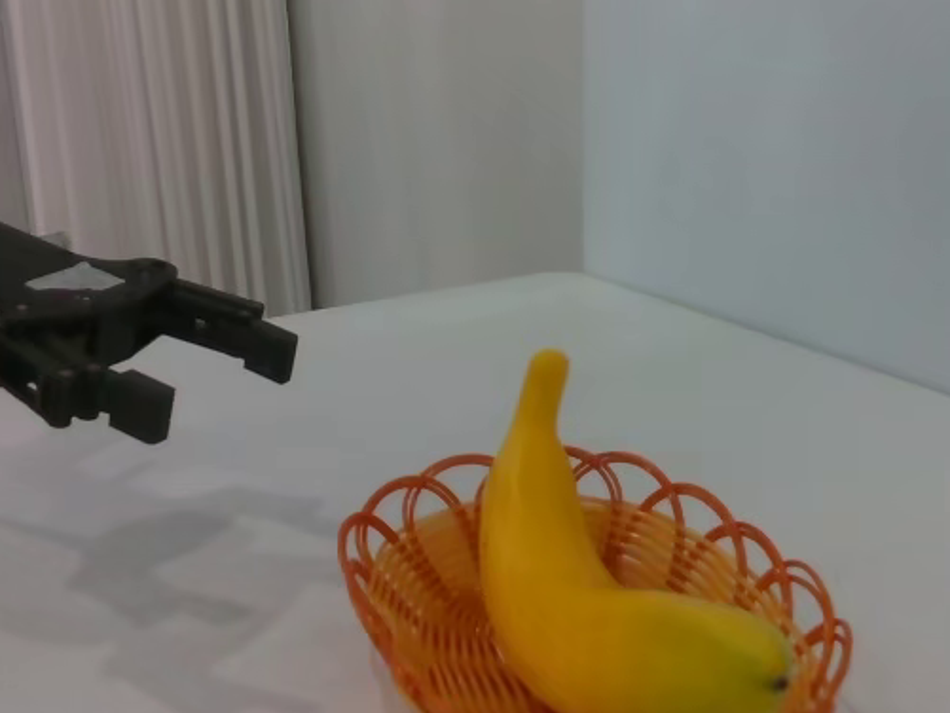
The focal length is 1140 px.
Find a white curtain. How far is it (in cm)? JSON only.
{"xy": [139, 42], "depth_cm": 164.3}
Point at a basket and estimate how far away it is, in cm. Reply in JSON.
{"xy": [412, 575], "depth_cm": 39.4}
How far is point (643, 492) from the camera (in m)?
0.535
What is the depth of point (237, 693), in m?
0.399
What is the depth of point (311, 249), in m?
1.920
